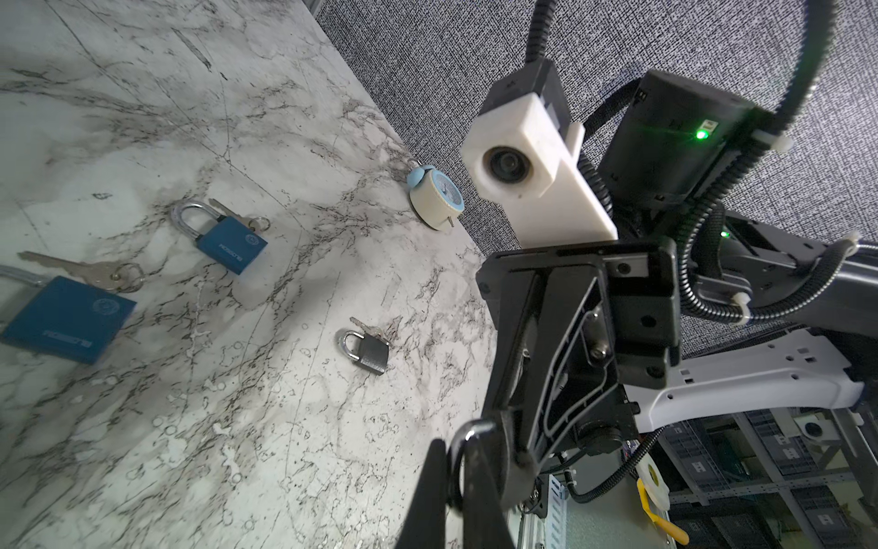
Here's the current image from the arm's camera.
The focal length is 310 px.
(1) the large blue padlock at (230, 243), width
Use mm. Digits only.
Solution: 32
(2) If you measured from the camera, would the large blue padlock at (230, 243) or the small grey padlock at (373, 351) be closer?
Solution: large blue padlock
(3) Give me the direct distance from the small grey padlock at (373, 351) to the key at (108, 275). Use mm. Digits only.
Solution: 188
